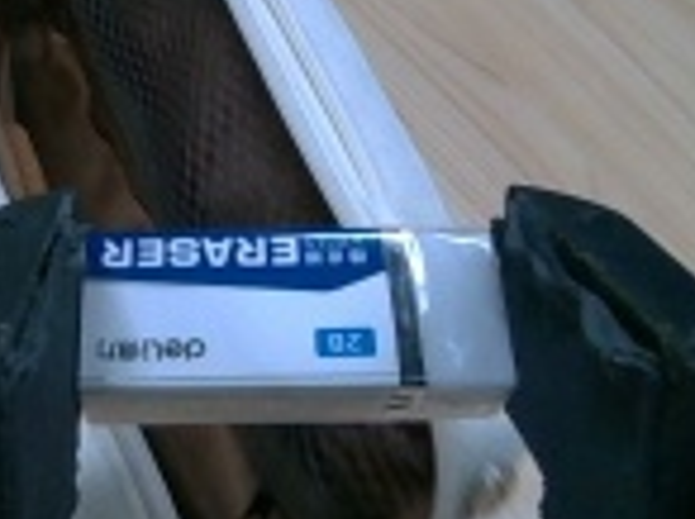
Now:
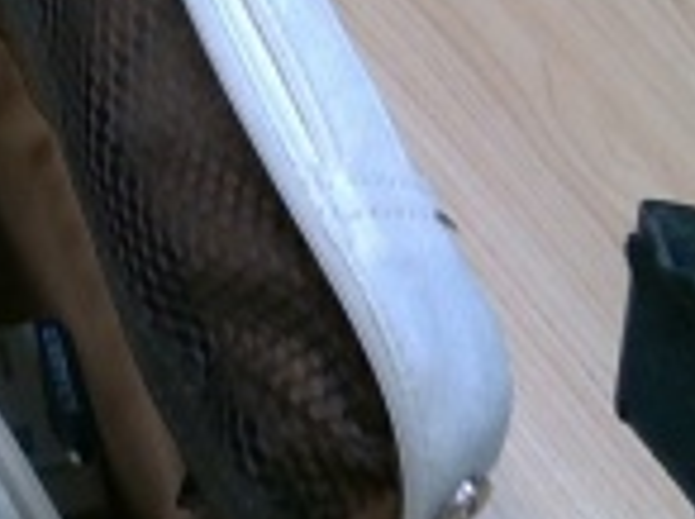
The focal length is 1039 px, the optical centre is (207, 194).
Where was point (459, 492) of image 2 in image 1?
[486, 475]
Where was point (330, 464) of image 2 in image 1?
[382, 464]
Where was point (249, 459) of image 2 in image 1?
[313, 460]
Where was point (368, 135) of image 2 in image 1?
[410, 184]
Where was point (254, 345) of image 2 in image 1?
hidden
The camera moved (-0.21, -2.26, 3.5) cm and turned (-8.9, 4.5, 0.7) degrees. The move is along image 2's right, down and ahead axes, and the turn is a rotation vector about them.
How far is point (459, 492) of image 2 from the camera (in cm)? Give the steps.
Match in image 1: (486, 475)
Lens distortion: small
With the camera's turn undone = (486, 475) rotated by (8.9, -4.5, -0.7) degrees = (396, 301)
Parallax in y = 301 - 492 = -191 px
Pixels from centre = 301 - 194 = 107 px
Depth = (focal length * move down - pixels from centre * move ahead) / parallax = (1039 * (-2.26) - 107 * 3.5) / (-191) = (-2348.14 - 374.5) / (-191) = -2722.64 / (-191) = 14.3 cm
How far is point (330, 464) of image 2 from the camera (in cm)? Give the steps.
Match in image 1: (382, 464)
Lens distortion: small
With the camera's turn undone = (382, 464) rotated by (8.9, -4.5, -0.7) degrees = (297, 294)
Parallax in y = 294 - 464 = -170 px
Pixels from centre = 294 - 194 = 100 px
Depth = (focal length * move down - pixels from centre * move ahead) / parallax = (1039 * (-2.26) - 100 * 3.5) / (-170) = (-2348.14 - 350) / (-170) = -2698.14 / (-170) = 15.9 cm
